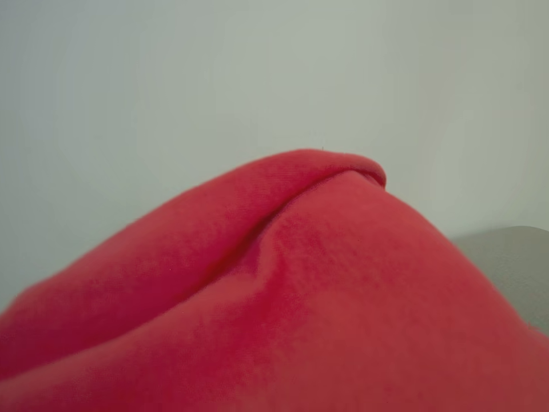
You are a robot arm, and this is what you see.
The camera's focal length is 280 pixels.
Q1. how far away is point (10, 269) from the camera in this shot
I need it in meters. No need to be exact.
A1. 0.44 m.

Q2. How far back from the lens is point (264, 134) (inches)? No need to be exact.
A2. 18 in.

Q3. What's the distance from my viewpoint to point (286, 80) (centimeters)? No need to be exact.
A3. 42 cm.

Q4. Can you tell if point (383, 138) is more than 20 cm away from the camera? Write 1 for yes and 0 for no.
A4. 1

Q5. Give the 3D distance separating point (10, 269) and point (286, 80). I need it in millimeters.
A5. 489 mm.

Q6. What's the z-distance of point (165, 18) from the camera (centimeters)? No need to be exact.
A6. 35 cm.

